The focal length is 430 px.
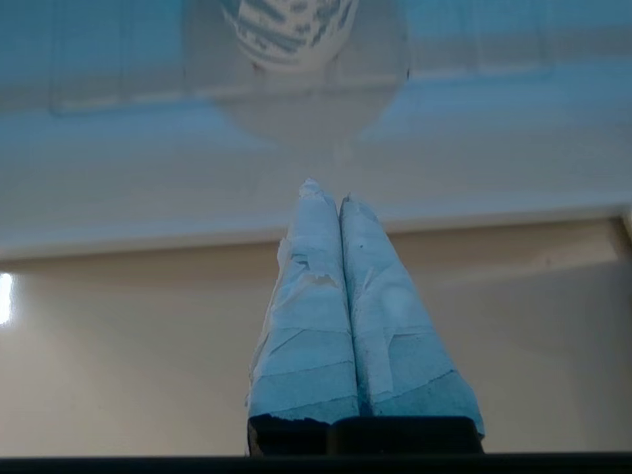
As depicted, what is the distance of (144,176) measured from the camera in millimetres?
223

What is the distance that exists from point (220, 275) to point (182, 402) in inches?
2.65

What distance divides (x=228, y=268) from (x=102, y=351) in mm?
79

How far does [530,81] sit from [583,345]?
13.5 centimetres

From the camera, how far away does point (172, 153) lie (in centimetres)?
22.5

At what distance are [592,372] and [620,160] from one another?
0.341ft

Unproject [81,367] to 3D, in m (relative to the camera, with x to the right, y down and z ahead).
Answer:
(-0.124, 0.069, 0.220)

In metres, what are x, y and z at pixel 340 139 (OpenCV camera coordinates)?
(0.013, -0.051, 0.224)

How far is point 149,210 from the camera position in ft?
0.721

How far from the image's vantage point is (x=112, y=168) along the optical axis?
0.735 ft

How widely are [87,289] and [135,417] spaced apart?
0.237ft

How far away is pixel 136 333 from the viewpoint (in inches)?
8.72

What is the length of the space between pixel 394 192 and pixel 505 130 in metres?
0.064

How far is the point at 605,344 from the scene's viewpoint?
0.695ft

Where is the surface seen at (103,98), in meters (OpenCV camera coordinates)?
(-0.117, -0.077, 0.231)

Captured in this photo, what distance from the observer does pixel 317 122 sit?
0.226m

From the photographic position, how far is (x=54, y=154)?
0.225 meters

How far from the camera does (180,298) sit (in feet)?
0.731
